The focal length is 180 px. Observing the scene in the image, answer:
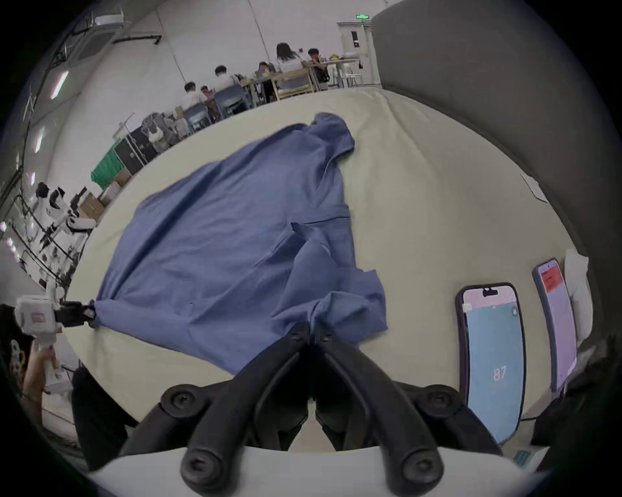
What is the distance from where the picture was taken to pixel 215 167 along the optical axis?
348 mm

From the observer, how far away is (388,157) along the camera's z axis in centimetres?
27.9

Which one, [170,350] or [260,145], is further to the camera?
[260,145]

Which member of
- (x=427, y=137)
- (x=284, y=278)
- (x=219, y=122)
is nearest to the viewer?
(x=284, y=278)

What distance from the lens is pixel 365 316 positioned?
12.1 cm

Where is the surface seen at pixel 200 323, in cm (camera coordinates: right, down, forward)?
(-11.8, 8.0, 16.5)

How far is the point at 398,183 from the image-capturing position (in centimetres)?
23.5

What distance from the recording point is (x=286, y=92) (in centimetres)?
208.0

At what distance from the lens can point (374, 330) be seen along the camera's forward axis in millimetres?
127

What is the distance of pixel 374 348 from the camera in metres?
0.129

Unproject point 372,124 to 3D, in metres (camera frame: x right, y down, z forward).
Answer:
(0.155, -0.313, 0.381)

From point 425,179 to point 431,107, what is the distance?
57.5 centimetres

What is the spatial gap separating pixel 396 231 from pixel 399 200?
54mm

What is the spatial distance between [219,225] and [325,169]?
0.184 meters

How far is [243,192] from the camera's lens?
29.0cm

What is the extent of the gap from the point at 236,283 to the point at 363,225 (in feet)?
0.502

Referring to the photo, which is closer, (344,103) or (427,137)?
(427,137)

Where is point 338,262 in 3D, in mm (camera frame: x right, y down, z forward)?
(27, 13, 179)

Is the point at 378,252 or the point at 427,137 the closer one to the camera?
the point at 378,252

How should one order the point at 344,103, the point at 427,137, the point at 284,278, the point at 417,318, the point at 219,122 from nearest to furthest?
the point at 417,318, the point at 284,278, the point at 427,137, the point at 344,103, the point at 219,122

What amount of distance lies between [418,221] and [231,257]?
0.749 ft

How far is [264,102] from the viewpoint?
3160 mm

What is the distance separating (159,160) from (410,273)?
1.492 m
